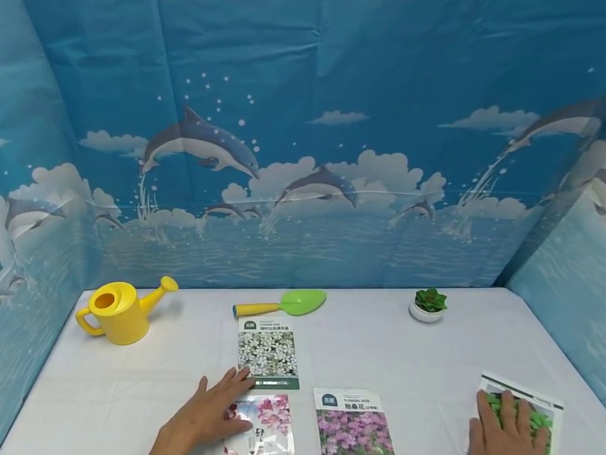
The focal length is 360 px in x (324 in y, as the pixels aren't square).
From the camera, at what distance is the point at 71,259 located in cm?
69.5

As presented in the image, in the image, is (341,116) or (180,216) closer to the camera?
(341,116)

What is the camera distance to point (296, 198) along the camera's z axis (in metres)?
0.66

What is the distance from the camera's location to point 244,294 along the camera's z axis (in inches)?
33.06

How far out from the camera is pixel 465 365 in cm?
73.6

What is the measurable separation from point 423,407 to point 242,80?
652 mm

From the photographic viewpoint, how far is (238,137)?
54.9 cm

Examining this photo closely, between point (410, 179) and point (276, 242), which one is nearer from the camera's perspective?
point (410, 179)

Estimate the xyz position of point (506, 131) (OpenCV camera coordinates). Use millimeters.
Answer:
(302, -162, 624)

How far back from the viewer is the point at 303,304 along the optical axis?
0.80 meters

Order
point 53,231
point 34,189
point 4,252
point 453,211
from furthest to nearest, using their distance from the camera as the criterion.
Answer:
point 453,211
point 53,231
point 34,189
point 4,252

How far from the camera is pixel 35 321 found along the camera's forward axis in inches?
22.50

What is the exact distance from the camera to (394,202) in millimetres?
700

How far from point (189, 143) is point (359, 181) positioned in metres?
0.30

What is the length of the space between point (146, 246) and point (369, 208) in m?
0.45

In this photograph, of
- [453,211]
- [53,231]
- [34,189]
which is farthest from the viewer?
[453,211]

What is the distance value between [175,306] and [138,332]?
0.11 meters

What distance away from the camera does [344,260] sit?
81.7 centimetres

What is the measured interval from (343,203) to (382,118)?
184 millimetres

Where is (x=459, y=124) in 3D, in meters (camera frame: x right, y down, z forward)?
(0.227, -0.171, 0.598)

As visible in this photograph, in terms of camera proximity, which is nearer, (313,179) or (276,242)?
(313,179)

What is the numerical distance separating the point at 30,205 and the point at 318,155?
50.7 centimetres

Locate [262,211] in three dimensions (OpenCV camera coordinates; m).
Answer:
(-0.075, -0.033, 0.667)
